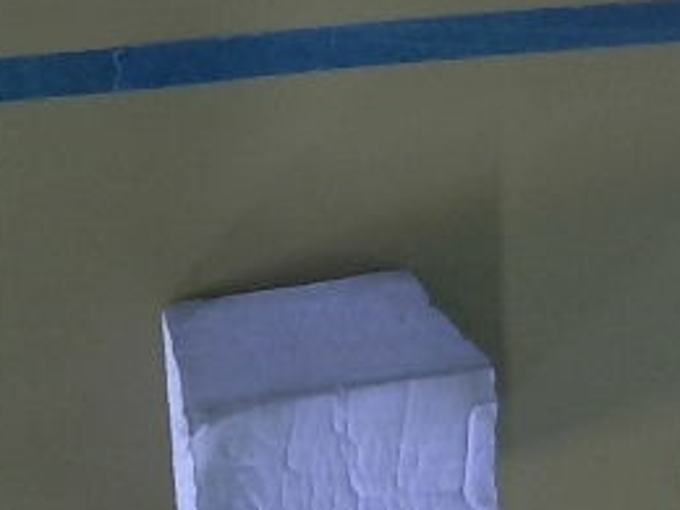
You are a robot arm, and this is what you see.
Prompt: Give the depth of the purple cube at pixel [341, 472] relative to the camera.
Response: 9.3 in

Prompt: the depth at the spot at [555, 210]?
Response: 11.4 in

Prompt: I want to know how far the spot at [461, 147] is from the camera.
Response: 11.0 in

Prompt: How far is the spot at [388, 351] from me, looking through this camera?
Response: 9.7 in

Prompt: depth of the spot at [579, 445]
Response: 12.4 in

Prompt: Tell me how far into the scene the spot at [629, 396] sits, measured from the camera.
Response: 12.3 in

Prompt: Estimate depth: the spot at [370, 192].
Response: 11.0 in

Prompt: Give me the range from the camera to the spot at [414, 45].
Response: 10.6 in

